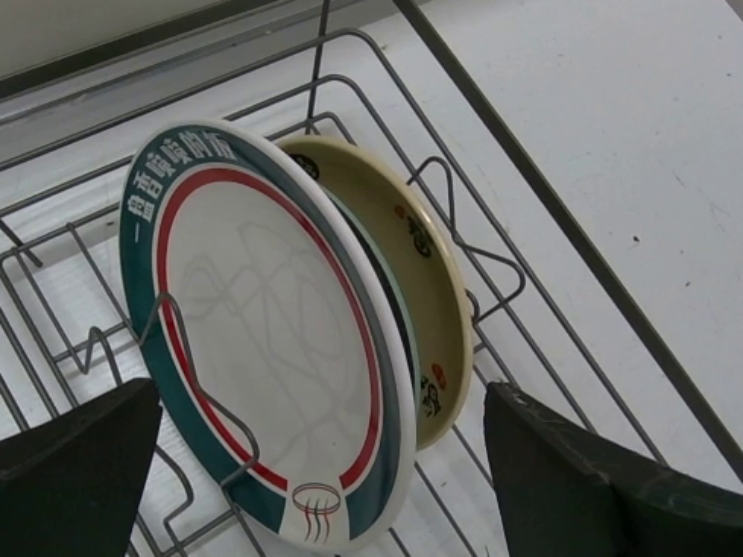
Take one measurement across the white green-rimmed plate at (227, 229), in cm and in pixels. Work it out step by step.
True span ≈ 16.7 cm
Edge pixels: (173, 127), (363, 542)
Span in the image = √((363 − 173)² + (542 − 127)²) = 456 px
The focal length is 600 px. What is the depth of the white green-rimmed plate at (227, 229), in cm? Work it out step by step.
Distance from the camera = focal length × true span / span in the image = 600 × 16.7 / 456 = 22.0 cm
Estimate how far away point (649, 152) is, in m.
0.445
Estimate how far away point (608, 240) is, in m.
0.414
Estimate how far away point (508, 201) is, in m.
0.405
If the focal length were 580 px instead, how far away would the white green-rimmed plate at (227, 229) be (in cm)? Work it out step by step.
Distance from the camera = focal length × true span / span in the image = 580 × 16.7 / 456 = 21.2 cm
